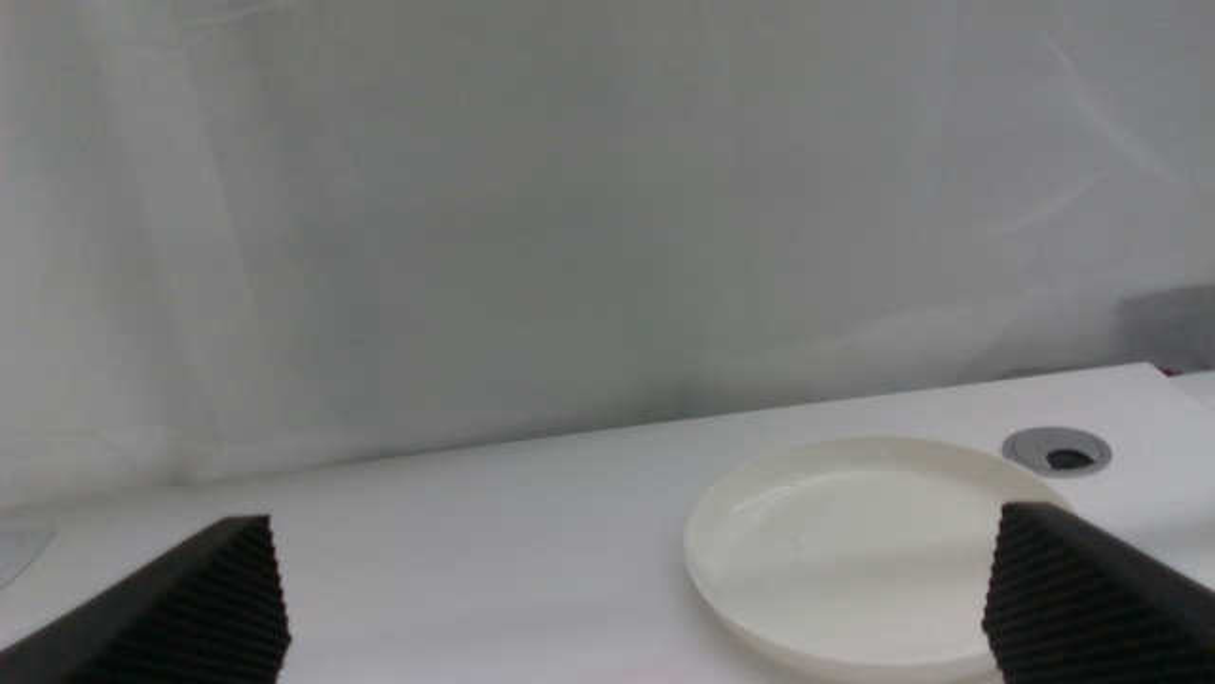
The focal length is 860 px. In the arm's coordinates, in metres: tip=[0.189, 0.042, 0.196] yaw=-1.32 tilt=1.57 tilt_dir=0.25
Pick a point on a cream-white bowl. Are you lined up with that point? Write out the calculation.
Cream-white bowl: pixel (878, 548)
Going straight down, the gripper lands: below the image
Offset right in the image ≈ 0.109 m
Offset up in the image ≈ 0.271 m
Image right, in the arm's axes = (cos(yaw), sin(yaw)) = (cos(-1.32), sin(-1.32)) = (0.248, -0.969)
Image up, in the arm's axes = (-sin(yaw), cos(yaw)) = (0.969, 0.248)
Move = offset right · image right + offset up · image up = 0.109 · (0.248, -0.969) + 0.271 · (0.969, 0.248) = (0.290, -0.038) m
New position = tip + move = (0.189, 0.042) + (0.290, -0.038) = (0.479, 0.004) m
Distance to move = √(0.290² + (-0.038)²) = 0.292 m
Lined up (within 0.02 m)? 0.292 ≥ 0.02, so no
